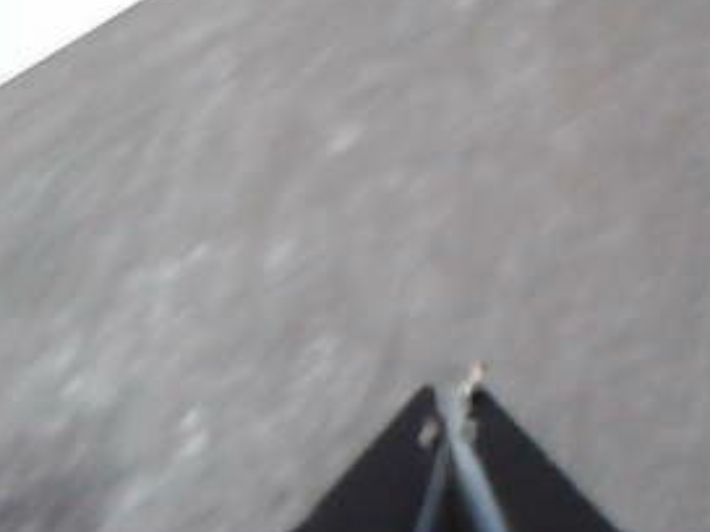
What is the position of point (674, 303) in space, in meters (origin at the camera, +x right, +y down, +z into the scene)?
(0.083, 0.010, 0.300)

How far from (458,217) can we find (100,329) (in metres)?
0.17

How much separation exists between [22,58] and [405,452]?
806 mm

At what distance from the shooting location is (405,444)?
4.44 inches

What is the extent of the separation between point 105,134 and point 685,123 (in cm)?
38.9

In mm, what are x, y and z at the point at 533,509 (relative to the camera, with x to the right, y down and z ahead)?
(15, 20, 99)

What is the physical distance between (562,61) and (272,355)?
14.7cm

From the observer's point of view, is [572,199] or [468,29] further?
[468,29]

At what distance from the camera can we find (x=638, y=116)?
36.6 centimetres

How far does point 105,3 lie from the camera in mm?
829

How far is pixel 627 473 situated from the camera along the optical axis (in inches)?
10.76

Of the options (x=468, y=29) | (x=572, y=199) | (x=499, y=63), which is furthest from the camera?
(x=468, y=29)

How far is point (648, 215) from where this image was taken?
13.01 inches

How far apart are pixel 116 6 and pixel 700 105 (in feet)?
1.86

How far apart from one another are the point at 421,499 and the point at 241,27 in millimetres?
574

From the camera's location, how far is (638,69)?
1.260 ft

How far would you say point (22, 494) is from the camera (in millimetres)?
436

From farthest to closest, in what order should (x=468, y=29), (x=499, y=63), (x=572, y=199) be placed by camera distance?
(x=468, y=29)
(x=499, y=63)
(x=572, y=199)

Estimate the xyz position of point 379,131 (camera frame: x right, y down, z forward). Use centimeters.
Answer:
(1.0, -5.4, 46.6)

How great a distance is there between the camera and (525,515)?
0.10m

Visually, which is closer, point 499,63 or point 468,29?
point 499,63

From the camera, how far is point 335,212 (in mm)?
442
